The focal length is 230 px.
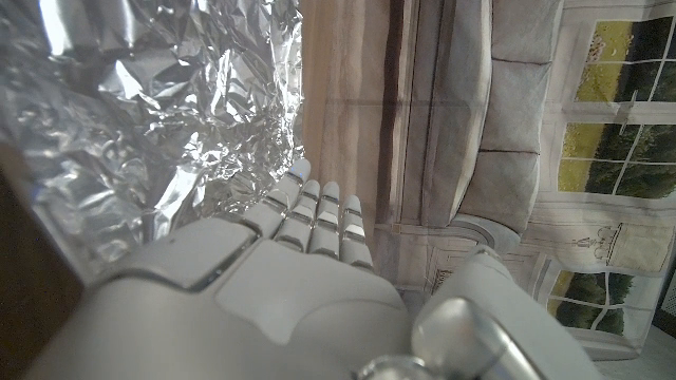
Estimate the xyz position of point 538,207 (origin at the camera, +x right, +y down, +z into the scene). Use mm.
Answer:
(482, 21, 578)

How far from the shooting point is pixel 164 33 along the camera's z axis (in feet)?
0.44

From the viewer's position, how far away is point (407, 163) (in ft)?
2.00

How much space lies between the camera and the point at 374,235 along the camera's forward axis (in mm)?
665

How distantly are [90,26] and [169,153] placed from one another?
0.208 ft

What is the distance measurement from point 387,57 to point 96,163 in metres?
0.59

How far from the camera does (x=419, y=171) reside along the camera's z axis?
0.61 metres

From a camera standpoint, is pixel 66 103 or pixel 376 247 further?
pixel 376 247

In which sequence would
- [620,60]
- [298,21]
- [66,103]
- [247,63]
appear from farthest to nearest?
[620,60]
[298,21]
[247,63]
[66,103]

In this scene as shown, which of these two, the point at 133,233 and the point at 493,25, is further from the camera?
the point at 493,25

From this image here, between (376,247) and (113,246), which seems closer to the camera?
(113,246)

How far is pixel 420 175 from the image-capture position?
2.013ft

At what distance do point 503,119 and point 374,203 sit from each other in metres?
0.35

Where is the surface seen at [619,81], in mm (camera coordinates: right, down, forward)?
(599, -233, 507)

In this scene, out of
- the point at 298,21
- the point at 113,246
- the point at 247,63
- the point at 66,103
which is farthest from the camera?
the point at 298,21

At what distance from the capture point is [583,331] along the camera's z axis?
653mm

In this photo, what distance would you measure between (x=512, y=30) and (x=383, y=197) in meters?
0.45

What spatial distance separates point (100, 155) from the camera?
110 mm

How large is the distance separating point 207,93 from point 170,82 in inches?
1.29

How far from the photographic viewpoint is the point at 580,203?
588mm

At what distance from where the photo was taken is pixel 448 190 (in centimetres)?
61.0

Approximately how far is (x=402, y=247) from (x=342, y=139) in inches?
12.68

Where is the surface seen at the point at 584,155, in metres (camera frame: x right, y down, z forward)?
(0.583, -0.095, 0.564)
